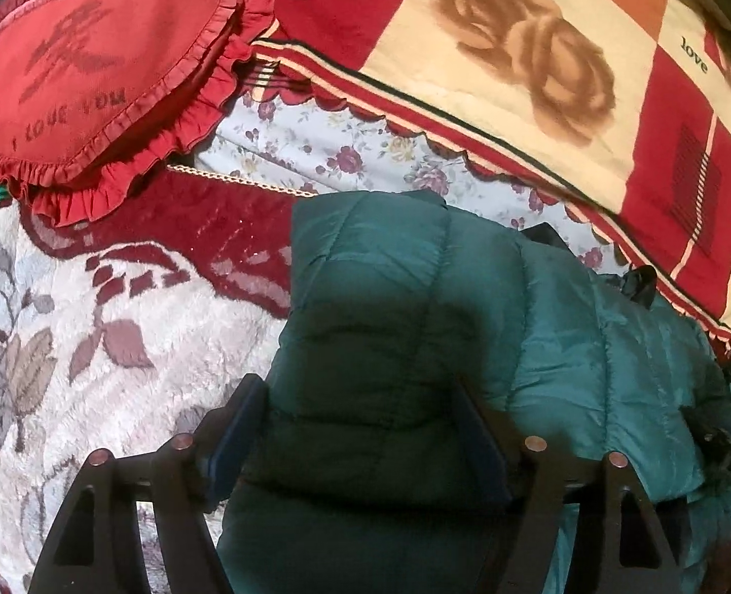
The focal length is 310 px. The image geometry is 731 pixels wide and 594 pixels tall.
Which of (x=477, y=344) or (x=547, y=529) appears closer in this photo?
(x=547, y=529)

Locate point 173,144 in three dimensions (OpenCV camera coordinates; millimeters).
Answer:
(-186, -151, 238)

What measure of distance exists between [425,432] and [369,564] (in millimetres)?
49

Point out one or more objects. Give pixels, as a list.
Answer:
- floral plush blanket (81, 328)
- red heart pillow (92, 75)

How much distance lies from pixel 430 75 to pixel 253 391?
0.270m

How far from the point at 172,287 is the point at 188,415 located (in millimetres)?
104

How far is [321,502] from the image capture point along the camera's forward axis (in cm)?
8.5

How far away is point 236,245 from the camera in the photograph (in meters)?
0.226

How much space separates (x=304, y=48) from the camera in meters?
0.204

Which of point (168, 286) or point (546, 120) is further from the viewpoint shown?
point (546, 120)

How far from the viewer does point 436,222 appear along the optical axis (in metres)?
0.154

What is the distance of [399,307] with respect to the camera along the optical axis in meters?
0.119

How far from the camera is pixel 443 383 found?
0.106 m

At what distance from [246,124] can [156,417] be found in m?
0.260

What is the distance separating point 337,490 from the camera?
86mm

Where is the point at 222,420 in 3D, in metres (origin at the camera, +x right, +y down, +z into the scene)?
(-0.042, 0.036, 0.080)

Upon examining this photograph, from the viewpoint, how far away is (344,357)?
0.354 ft

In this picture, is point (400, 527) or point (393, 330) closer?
point (400, 527)
